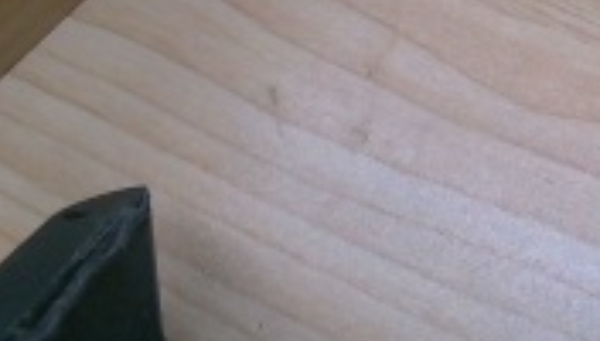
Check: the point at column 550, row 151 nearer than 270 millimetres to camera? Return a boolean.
True

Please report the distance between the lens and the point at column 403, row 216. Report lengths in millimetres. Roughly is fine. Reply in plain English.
In this image, the depth of the point at column 403, row 216 is roughly 110 millimetres.

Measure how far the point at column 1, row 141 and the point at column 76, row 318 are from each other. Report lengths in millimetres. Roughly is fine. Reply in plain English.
The estimated distance from the point at column 76, row 318 to the point at column 1, row 141 is 63 millimetres.

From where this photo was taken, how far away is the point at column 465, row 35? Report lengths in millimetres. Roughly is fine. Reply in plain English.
The point at column 465, row 35 appears at a camera distance of 126 millimetres.

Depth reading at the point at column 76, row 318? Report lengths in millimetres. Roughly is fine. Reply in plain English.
The point at column 76, row 318 lies at roughly 69 millimetres from the camera.

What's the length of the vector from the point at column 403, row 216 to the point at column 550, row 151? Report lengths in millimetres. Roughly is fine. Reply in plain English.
A string stretched from the point at column 403, row 216 to the point at column 550, row 151 would measure 26 millimetres.

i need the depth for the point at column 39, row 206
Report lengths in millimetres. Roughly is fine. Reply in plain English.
The distance between the lens and the point at column 39, row 206 is 116 millimetres.

